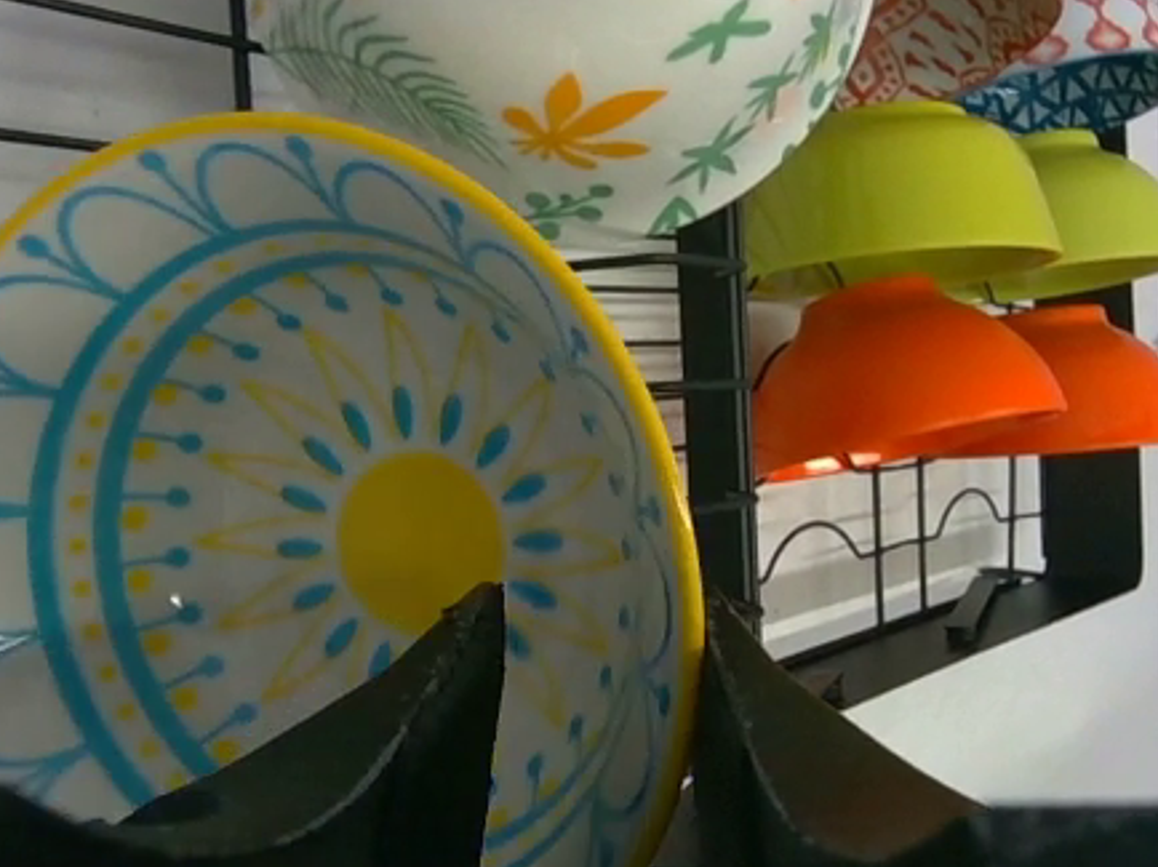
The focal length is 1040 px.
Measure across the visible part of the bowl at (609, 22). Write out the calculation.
Physical size ≈ 10.7 cm
Edges: (262, 41), (855, 41)
Size in pixels = 855 − 262 = 593 px
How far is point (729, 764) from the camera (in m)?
0.085
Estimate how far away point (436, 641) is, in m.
0.120
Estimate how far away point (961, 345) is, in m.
0.328
